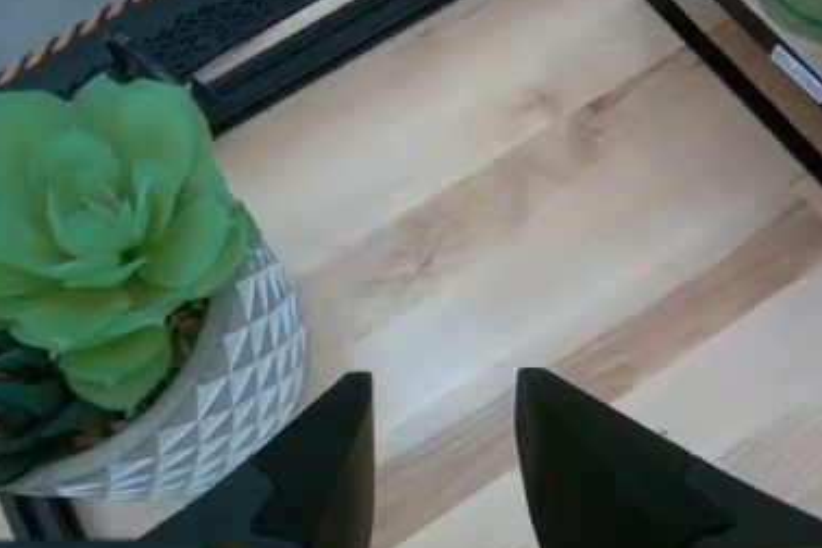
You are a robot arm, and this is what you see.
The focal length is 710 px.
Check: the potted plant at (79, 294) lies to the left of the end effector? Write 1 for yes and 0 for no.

1

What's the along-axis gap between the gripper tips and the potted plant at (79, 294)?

8.4 centimetres.

